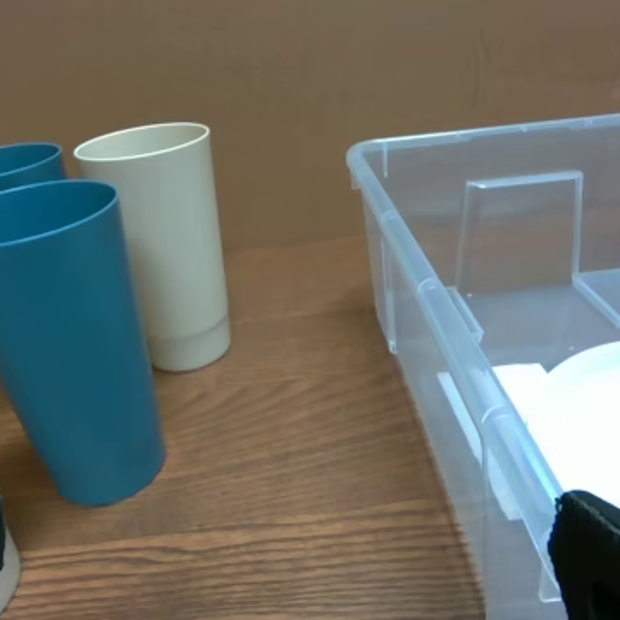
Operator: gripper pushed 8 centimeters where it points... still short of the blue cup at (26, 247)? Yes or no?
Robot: Yes
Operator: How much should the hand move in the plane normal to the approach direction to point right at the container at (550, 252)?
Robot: 22.2 centimeters to the right and 8.7 centimeters down
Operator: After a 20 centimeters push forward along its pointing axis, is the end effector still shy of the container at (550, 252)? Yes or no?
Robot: Yes
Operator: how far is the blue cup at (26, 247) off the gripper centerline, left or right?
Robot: 10.5 centimeters to the left
